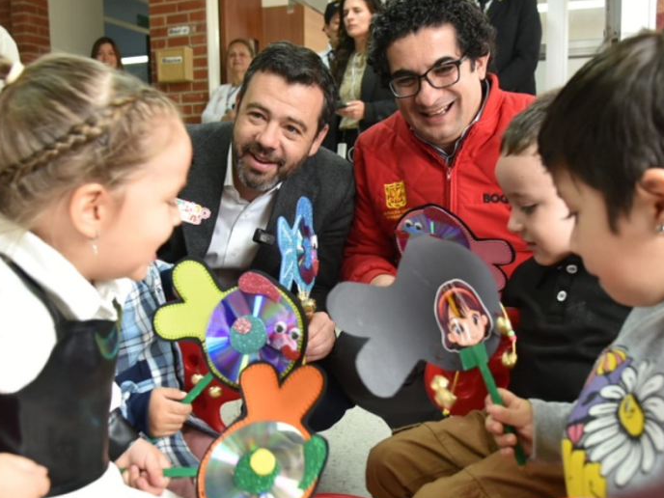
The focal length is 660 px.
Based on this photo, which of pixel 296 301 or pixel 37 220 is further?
pixel 296 301

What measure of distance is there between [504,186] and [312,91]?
2.02 feet

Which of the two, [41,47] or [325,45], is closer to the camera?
[41,47]

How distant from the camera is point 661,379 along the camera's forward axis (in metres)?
0.64

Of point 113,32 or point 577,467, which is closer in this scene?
point 577,467

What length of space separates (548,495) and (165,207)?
68 cm

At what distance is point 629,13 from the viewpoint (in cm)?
178

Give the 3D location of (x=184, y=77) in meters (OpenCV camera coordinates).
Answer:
(-1.06, -1.23, 4.75)

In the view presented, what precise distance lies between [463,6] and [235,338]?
2.93 ft

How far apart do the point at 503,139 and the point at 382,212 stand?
437 millimetres

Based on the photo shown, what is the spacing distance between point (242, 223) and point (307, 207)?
0.20 m

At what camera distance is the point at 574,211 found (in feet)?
2.25

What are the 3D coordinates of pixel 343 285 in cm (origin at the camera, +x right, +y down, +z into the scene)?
(2, 5, 94)

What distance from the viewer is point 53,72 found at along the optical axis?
747 millimetres

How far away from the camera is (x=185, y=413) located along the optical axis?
3.27ft

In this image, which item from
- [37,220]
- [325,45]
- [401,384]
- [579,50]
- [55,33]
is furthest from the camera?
[325,45]

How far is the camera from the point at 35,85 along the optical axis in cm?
74

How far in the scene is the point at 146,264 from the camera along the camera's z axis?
32.2 inches

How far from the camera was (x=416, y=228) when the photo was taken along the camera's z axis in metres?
1.19

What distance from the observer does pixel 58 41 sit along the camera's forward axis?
560cm

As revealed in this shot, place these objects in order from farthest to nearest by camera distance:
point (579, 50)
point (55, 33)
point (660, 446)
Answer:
1. point (55, 33)
2. point (579, 50)
3. point (660, 446)

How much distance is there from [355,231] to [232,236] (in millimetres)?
283

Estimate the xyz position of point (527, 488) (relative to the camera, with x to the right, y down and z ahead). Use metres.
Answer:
(0.28, 0.35, 0.97)
